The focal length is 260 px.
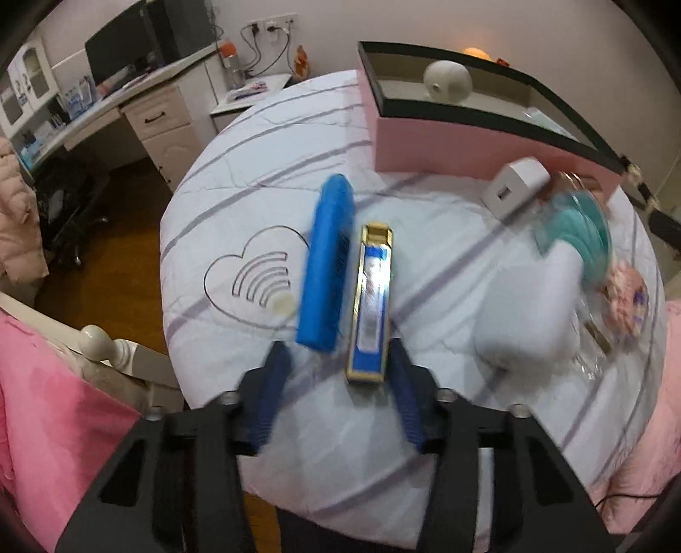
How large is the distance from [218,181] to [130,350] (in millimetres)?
422

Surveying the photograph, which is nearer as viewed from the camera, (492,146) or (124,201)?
(492,146)

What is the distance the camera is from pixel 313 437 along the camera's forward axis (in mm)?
99

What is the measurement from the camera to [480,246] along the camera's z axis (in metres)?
0.14

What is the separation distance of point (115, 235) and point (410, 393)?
5.772ft

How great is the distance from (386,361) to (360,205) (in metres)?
0.10

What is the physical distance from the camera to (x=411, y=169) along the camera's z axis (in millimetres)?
172

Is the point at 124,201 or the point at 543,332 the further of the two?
the point at 124,201

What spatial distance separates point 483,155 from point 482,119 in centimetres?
3.0

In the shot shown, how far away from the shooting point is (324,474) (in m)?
0.09

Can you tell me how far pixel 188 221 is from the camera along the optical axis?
0.533ft

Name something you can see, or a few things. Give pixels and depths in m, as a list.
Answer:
- blue-and-gold pack (370, 306): 0.112 m
- white charger (515, 188): 0.132 m
- blue case (327, 263): 0.115 m

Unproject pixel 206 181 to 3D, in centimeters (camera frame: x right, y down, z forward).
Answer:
(-10.2, -7.9, 18.3)

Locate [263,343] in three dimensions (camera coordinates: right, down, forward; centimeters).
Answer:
(-3.3, 3.0, 12.0)

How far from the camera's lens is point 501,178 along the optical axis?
5.47 inches

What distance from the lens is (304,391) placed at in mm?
109

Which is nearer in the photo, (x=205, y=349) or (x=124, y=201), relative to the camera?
(x=205, y=349)

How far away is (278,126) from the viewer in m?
0.22
